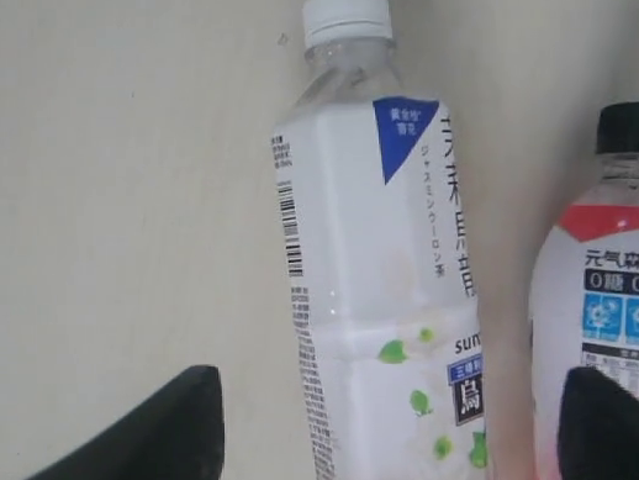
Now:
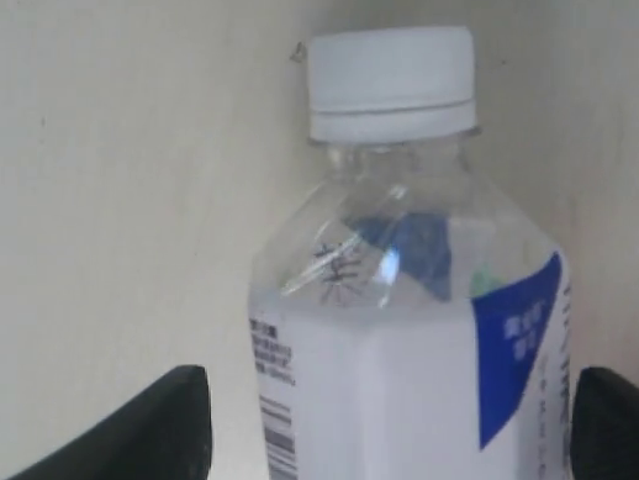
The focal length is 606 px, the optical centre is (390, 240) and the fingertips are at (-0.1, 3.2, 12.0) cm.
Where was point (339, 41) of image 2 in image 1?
out of view
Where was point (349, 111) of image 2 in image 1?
[323, 27]
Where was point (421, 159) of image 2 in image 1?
[359, 51]
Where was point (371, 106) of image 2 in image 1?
[333, 22]
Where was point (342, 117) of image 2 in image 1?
[320, 31]
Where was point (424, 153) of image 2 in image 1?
[361, 49]
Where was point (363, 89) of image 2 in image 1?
[328, 14]
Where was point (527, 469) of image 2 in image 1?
[415, 204]
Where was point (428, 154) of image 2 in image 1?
[363, 50]
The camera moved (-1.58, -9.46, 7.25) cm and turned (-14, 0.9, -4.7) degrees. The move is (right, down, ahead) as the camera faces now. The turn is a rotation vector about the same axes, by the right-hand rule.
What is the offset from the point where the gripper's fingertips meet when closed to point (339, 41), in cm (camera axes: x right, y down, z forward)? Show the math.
In image 1: out of view, so can't triangulate
Depth by eye ≈ 10.3 cm
Right of the camera = (x - centre x) * depth / focal length = (339 - 390) * 10.3 / 606 = -0.9 cm
Down from the camera = (y - centre y) * depth / focal length = (41 - 240) * 10.3 / 606 = -3.4 cm
From the fingertips = (right, down, depth) - fingertips = (-0.9, -3.4, 10.3) - (-0.1, 3.2, 12.0) = (-0.8, -6.6, -1.7) cm
Is that point where the fingertips would close? no
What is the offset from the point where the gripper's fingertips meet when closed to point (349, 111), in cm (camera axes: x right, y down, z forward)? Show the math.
In image 1: (323, 27)
Lens distortion: small
Corrected for the turn = (323, 27) rotated by (14, -0.9, 4.7) degrees = (331, -166)
Shift in y = -166 - 111 = -277 px
Pixels from centre = -166 - 240 = -406 px
Depth = (focal length * move down - pixels from centre * move ahead) / shift = (606 * (-9.46) - (-406) * 7.25) / (-277) = (-5732.76 - (-2943.5)) / (-277) = -2789.26 / (-277) = 10.1 cm
Right of the camera = (x - centre x) * depth / focal length = (349 - 390) * 10.1 / 606 = -0.7 cm
Down from the camera = (y - centre y) * depth / focal length = (111 - 240) * 10.1 / 606 = -2.1 cm
From the fingertips = (right, down, depth) - fingertips = (-0.7, -2.1, 10.1) - (-0.1, 3.2, 12.0) = (-0.6, -5.3, -1.9) cm
Is that point where the fingertips would close? no
